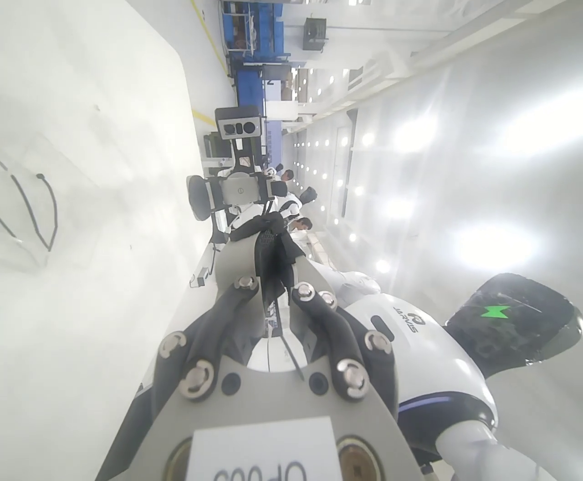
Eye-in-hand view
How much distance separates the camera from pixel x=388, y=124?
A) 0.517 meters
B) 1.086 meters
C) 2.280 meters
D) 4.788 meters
D
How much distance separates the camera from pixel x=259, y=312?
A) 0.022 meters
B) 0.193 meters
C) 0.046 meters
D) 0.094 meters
D
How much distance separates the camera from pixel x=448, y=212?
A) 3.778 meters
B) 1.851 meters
A
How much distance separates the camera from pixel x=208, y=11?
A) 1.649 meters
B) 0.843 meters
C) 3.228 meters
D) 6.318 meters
C
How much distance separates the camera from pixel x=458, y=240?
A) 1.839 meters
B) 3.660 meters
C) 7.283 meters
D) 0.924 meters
B
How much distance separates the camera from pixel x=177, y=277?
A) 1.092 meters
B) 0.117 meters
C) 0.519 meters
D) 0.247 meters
C
